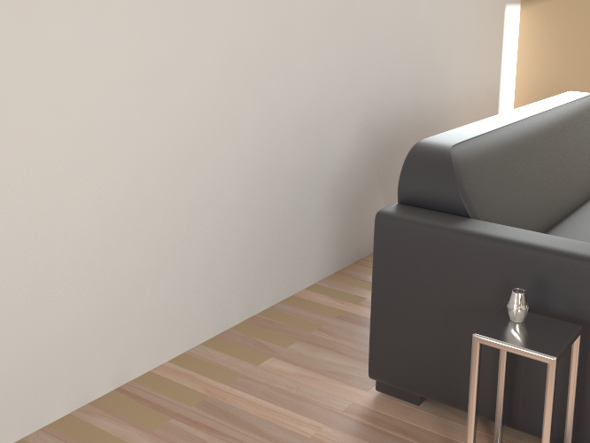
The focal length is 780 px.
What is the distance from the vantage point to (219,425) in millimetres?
2605

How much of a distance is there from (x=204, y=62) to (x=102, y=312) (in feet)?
3.03

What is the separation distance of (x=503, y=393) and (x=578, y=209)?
1.18 m

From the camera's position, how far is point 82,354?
8.72 ft

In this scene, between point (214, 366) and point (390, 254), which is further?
point (214, 366)

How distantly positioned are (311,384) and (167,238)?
2.36 feet

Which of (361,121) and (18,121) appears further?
(361,121)

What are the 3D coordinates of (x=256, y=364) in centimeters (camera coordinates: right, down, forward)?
(-14, 51, 298)

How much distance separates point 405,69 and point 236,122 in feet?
4.52

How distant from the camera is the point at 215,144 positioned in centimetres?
296

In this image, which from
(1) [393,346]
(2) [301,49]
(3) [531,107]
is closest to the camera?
(1) [393,346]

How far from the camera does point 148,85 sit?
262cm

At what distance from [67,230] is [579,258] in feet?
5.04

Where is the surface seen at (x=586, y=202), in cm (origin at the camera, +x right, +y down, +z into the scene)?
(127, -8, 336)

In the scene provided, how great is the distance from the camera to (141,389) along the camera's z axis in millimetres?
2811

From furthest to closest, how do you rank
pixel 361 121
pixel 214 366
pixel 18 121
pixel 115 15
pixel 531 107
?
pixel 361 121 > pixel 531 107 > pixel 214 366 > pixel 115 15 > pixel 18 121

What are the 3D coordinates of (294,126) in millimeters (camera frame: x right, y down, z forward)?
(-3, -408, 3346)

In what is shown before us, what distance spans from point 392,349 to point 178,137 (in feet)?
3.40

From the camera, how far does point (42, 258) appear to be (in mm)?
2441

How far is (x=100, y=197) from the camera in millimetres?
2565

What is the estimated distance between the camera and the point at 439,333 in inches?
100.0

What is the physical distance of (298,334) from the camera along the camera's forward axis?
10.6 ft

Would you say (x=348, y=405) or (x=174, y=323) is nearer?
(x=348, y=405)
